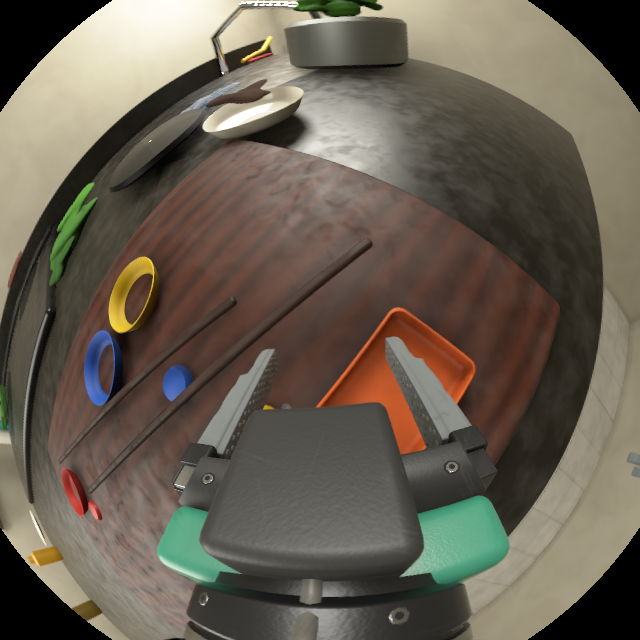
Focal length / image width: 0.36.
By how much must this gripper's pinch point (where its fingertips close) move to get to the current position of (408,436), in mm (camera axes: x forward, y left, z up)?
(-1, -66, -72)

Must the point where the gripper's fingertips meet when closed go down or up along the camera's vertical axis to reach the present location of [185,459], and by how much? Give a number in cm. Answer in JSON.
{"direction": "down", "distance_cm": 2.6}

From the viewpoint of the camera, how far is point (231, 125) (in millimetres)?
388

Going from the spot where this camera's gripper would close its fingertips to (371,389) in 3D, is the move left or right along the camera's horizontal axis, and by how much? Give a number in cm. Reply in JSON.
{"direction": "right", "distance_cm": 3.5}

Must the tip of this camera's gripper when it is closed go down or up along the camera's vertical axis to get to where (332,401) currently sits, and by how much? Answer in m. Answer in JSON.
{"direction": "down", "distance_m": 0.043}

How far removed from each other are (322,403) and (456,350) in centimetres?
11.4

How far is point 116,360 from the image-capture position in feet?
0.70

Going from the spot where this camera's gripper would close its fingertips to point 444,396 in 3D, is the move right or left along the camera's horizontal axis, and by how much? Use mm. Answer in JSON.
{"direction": "right", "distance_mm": 47}

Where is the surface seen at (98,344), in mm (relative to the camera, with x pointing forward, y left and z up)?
(240, 348, -38)

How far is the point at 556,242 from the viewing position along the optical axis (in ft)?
0.69

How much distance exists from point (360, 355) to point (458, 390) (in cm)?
8.9

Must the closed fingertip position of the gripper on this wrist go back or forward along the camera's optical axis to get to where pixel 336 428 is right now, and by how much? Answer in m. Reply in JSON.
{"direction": "back", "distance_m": 0.126}

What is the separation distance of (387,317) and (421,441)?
0.11m

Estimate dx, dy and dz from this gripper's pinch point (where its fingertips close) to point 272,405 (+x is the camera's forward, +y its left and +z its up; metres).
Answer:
(0.025, 0.050, -0.051)

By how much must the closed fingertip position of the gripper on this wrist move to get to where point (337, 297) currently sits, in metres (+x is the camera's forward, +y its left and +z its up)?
(0.044, -0.008, 0.046)

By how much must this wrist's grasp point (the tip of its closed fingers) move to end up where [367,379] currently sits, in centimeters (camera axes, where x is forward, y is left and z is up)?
(1.7, -3.1, -2.5)

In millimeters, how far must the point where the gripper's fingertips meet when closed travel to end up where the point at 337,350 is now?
31

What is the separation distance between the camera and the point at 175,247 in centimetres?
26.6

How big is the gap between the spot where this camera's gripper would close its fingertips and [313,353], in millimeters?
36

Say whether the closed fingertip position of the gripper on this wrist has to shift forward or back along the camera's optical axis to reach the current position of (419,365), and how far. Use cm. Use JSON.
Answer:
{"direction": "back", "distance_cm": 5.0}
